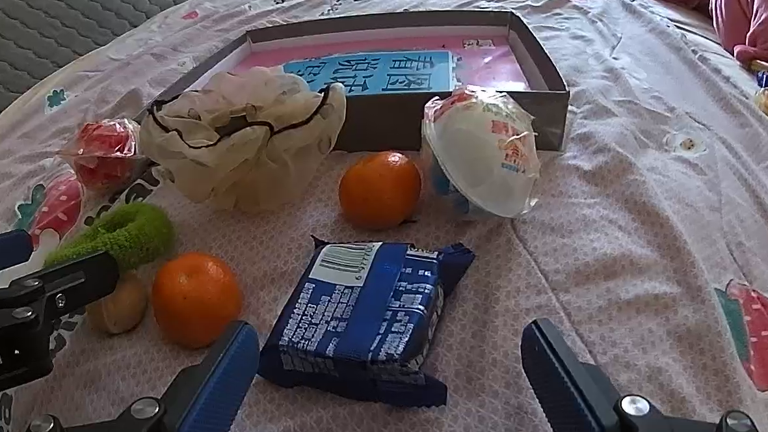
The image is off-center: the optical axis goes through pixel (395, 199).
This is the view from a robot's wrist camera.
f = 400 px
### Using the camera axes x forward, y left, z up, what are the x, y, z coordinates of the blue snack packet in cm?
(12.6, 0.8, -3.3)

